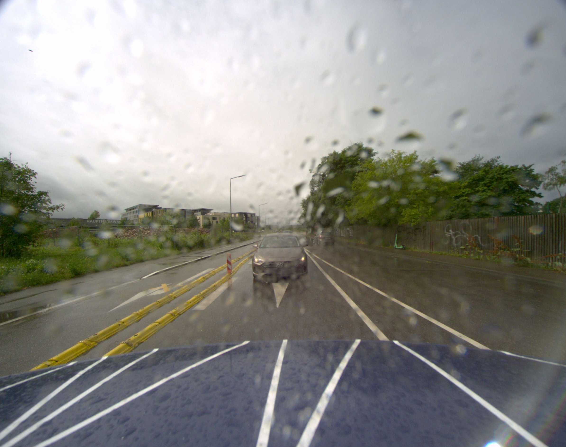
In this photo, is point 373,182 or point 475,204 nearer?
point 373,182

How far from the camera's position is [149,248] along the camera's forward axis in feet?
52.4

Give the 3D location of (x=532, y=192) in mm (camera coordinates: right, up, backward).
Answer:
(55246, 6917, -47304)

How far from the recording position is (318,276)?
7703 millimetres

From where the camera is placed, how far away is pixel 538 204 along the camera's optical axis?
45734mm

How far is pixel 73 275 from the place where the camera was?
747 centimetres

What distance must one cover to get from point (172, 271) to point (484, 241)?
581 inches

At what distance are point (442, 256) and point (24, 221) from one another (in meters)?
23.8

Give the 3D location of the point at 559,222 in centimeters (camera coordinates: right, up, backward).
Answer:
(1002, 3, -766)

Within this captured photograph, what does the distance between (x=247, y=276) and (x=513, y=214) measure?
71776 millimetres

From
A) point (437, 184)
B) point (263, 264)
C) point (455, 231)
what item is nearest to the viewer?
point (263, 264)

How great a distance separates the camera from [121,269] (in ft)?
31.2

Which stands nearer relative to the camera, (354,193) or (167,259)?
(167,259)

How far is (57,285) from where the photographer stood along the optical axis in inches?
267

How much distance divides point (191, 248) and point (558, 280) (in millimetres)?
19628

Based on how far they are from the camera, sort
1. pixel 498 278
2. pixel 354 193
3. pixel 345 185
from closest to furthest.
pixel 498 278 < pixel 354 193 < pixel 345 185

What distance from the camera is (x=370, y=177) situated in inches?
714

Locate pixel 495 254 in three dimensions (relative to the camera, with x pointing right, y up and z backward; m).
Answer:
(9.00, -1.33, -8.93)

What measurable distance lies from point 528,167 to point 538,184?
13.5 feet

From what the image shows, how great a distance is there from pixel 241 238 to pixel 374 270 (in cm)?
2726

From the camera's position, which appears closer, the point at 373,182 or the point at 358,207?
the point at 373,182

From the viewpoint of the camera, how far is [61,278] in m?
7.06

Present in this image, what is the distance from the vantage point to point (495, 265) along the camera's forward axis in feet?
30.1
